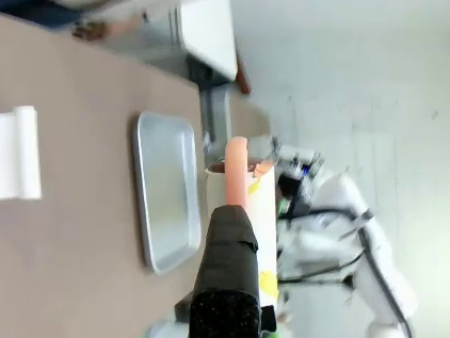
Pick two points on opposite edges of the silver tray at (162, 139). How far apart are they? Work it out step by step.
True span ≈ 36.1 cm
Edge pixels: (161, 115), (174, 267)
Apparent span = √((174 - 161)² + (267 - 115)²) = 153 px
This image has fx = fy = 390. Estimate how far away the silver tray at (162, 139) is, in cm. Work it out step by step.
Distance from the camera = focal length × true span / apparent span = 390 × 36.1 / 153 = 92.0 cm
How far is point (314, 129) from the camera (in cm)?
351.6
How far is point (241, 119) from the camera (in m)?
2.400
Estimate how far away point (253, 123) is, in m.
2.701
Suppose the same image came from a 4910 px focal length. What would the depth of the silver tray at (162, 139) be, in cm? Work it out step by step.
Distance from the camera = focal length × true span / apparent span = 4910 × 36.1 / 153 = 1158.5 cm
